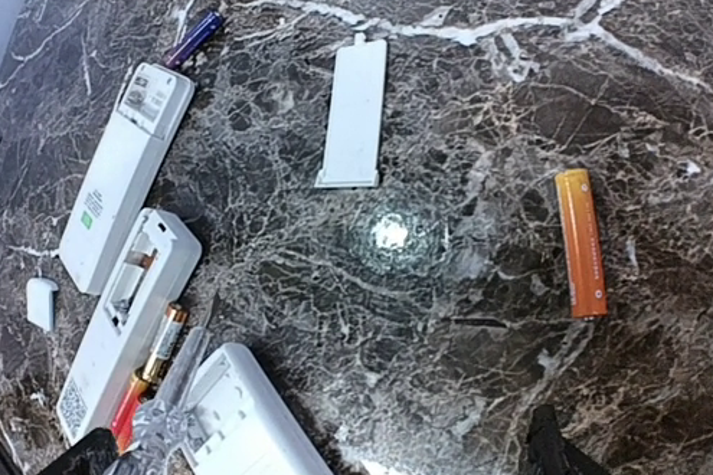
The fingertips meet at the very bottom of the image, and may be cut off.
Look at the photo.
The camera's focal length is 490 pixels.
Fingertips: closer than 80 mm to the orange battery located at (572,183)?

No

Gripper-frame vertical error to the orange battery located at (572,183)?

Up: 38 mm

